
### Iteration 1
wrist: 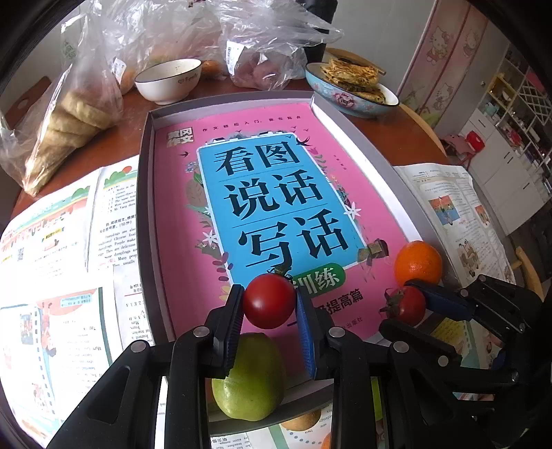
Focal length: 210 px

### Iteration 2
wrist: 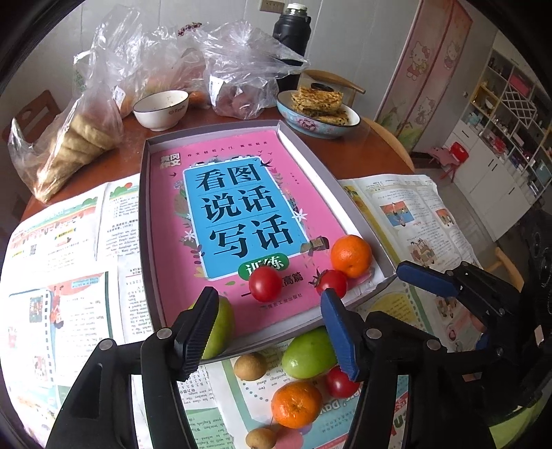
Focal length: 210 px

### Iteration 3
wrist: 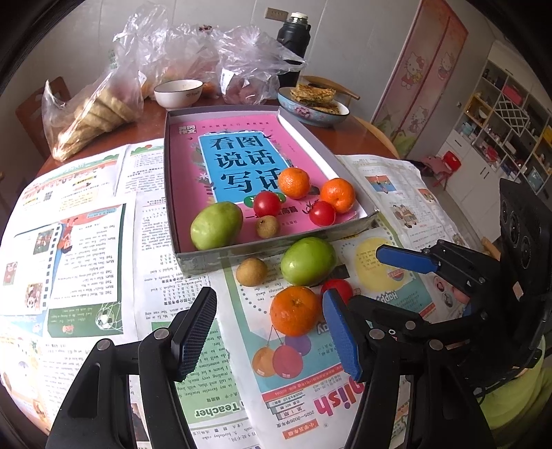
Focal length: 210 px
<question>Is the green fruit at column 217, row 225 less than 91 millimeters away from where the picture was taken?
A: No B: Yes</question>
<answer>A</answer>
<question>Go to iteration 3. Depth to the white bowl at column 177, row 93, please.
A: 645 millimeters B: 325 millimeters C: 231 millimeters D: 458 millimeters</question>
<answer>B</answer>
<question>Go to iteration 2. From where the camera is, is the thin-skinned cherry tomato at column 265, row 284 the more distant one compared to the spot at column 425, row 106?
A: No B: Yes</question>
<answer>A</answer>
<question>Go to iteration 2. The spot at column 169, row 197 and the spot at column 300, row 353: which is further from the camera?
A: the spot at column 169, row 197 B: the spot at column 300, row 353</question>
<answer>A</answer>
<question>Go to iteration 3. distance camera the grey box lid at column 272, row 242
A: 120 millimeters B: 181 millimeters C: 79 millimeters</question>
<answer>B</answer>
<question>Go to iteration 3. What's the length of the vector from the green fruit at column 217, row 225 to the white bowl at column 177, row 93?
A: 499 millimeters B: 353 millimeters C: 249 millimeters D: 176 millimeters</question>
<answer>B</answer>
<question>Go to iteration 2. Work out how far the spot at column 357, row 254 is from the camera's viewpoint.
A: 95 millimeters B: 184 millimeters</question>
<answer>B</answer>
